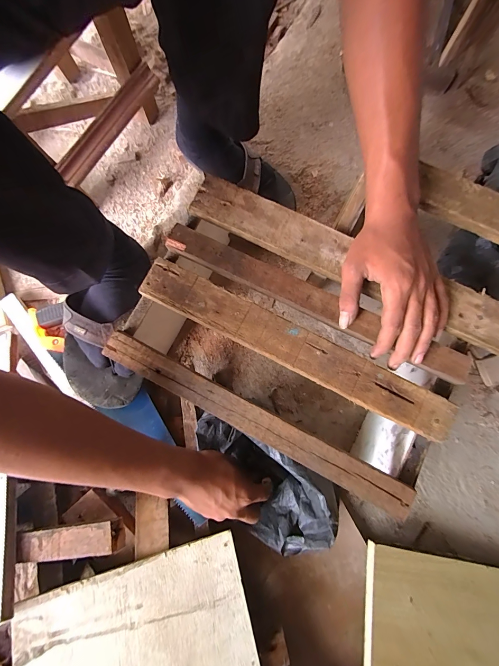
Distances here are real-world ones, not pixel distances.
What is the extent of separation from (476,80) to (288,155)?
0.39 meters

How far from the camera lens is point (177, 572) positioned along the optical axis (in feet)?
1.23

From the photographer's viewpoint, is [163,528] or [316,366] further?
[163,528]

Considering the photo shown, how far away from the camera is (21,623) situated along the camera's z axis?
1.151 feet

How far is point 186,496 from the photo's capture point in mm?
340

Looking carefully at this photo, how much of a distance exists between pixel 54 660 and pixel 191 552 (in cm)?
18.1

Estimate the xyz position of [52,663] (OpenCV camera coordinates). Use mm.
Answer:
(-227, 380, 340)

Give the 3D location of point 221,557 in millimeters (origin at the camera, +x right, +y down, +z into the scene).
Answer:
(-37, 291, 383)

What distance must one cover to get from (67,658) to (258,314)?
1.498ft

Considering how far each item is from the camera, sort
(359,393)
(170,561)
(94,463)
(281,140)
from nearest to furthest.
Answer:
1. (94,463)
2. (359,393)
3. (170,561)
4. (281,140)

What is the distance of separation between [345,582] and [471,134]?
0.77 m

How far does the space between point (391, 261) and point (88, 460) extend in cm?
33.6

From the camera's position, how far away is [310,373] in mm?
316

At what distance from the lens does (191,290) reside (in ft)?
1.12

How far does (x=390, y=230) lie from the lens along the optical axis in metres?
0.29

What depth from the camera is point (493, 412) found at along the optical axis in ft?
1.47

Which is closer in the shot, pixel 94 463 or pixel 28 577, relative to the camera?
pixel 94 463

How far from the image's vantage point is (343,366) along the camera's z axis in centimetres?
31.7

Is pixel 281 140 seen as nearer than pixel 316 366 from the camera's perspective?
No

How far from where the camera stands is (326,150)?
0.55 meters

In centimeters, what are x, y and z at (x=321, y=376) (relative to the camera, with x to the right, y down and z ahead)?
(7.6, 4.6, 31.4)

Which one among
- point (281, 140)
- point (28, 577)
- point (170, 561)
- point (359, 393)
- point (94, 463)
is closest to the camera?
point (94, 463)

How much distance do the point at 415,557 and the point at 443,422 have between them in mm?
233
